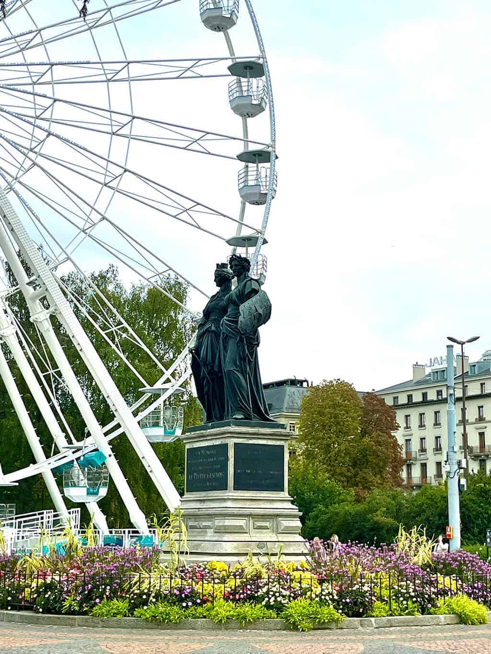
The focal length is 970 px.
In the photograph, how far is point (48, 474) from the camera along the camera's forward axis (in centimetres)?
3612

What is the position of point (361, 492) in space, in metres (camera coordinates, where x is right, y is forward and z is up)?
(7.59, 63.34, -10.80)

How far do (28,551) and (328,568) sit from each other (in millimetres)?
8118

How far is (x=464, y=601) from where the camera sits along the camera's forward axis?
561 inches

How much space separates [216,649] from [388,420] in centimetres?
5793

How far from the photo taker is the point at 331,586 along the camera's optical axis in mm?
13703

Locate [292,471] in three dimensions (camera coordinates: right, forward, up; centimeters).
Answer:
(301, 6175, -919)

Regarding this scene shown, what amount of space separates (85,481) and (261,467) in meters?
14.8

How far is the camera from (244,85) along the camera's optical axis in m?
29.7

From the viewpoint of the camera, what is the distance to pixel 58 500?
35938mm

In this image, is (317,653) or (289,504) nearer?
(317,653)

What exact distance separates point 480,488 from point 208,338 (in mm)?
38418

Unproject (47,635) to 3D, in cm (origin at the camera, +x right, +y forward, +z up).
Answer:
(-255, 1251, -398)

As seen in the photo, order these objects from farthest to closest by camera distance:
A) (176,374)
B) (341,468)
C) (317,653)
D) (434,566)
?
(341,468) > (176,374) > (434,566) > (317,653)

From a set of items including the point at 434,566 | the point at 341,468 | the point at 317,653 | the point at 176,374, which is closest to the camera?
the point at 317,653

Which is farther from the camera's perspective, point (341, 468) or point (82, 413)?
point (341, 468)

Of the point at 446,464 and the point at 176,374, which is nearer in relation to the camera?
the point at 446,464

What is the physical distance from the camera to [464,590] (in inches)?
593

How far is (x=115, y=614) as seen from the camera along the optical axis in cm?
1326

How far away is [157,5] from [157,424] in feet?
47.8

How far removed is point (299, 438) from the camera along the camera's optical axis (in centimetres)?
6612

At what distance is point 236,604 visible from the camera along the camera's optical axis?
13.3 metres

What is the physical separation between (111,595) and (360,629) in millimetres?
3495
